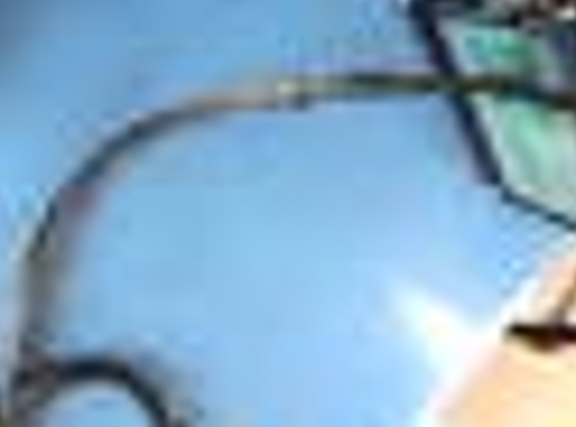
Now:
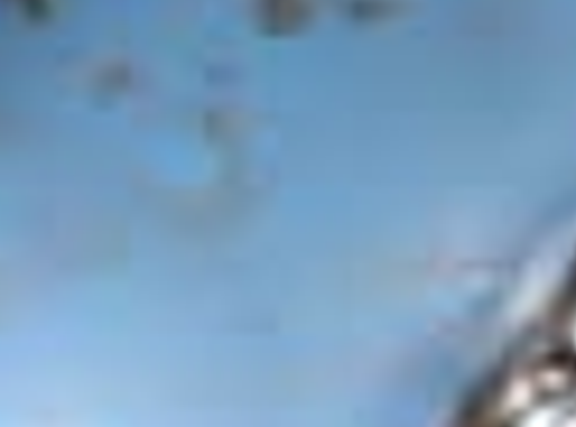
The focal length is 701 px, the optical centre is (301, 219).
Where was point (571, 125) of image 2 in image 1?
out of view
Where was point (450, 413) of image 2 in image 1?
out of view
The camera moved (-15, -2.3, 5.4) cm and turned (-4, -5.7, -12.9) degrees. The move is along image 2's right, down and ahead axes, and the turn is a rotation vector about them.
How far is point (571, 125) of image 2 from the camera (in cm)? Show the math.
Same point in image 1: out of view, so can't triangulate
Depth by eye ≈ 18.2 cm
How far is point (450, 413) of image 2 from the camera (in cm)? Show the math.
Same point in image 1: out of view, so can't triangulate
Depth by eye ≈ 20.6 cm
